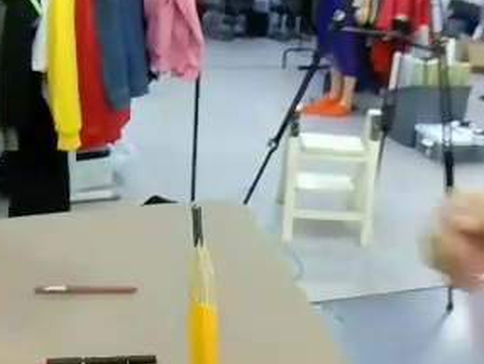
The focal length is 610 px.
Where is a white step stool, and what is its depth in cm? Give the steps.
Pixel: (351, 149)
Edge pixels: (283, 171), (376, 178)
Size in pixels = √((376 - 283)² + (178 - 171)²) = 93 px
Real size ≈ 44.6 cm
Distance from the camera = focal length · real size / size in pixels = 610 · 44.6 / 93 = 292.5 cm
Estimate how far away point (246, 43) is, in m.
6.029
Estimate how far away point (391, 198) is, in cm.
333.4
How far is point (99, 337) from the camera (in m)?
0.743
